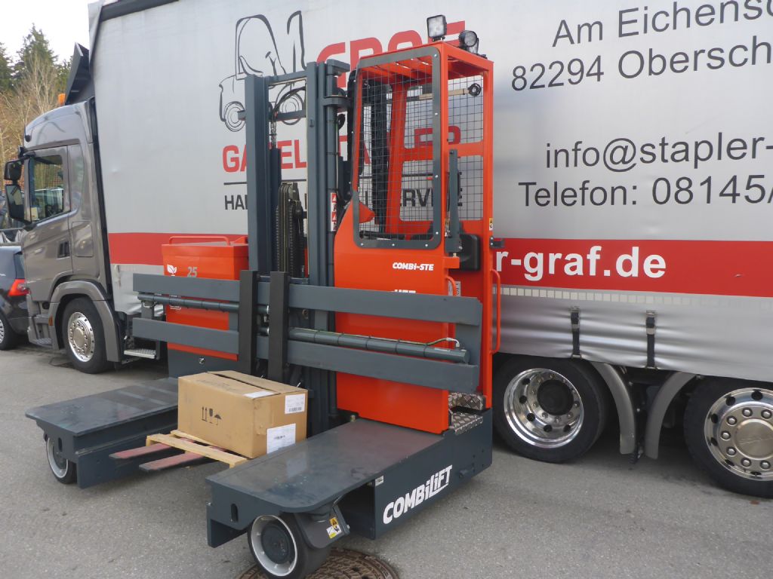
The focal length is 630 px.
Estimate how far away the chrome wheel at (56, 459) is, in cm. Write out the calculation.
Edge pixels: (45, 441), (66, 482)
Physical size ~ 30.2 cm
Size in pixels = sqrt((66 - 45)**2 + (482 - 441)**2) = 46 px
Depth = focal length * physical size / size in pixels = 630 * 30.2 / 46 = 413.6 cm
